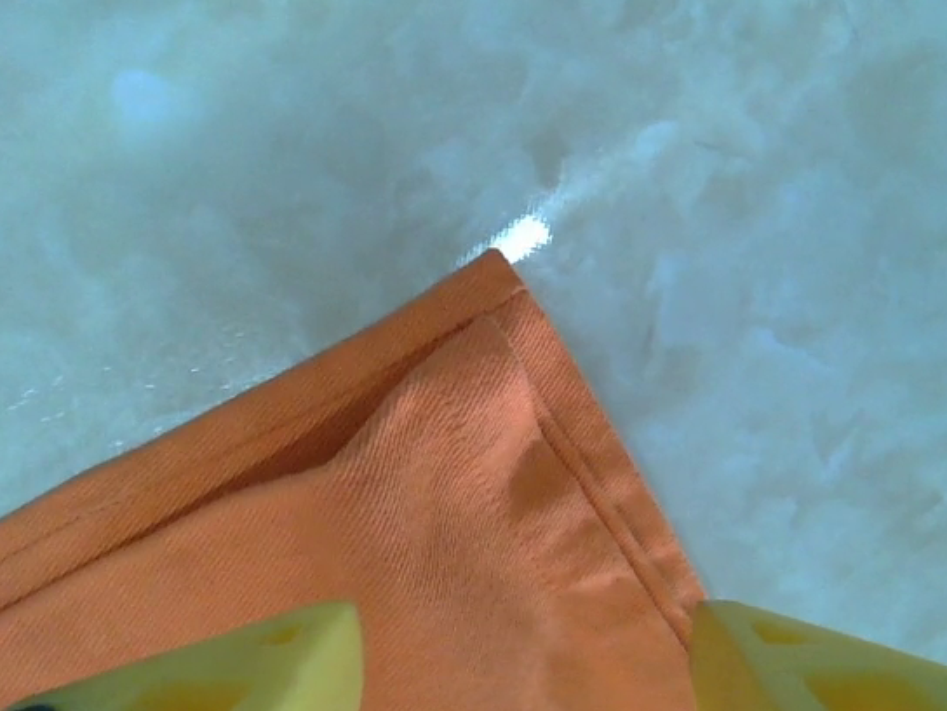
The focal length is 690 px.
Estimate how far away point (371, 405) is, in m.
0.169
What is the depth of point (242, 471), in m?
0.168
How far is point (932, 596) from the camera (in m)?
0.215
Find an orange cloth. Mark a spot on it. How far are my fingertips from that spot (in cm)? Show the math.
Where the fingertips would meet: at (527, 635), depth: about 9.3 cm
Orange cloth: at (436, 474), depth: about 17.2 cm
Ahead = object depth - fingertip depth = 17.2 - 9.3 = 7.9 cm
Right of the fingertips: about -2.2 cm
Down from the fingertips: about -1.1 cm
Total distance = sqrt(ahead^2 + right^2 + down^2) = sqrt(7.9^2 + (-2.2)^2 + (-1.1)^2) = 8.3 cm
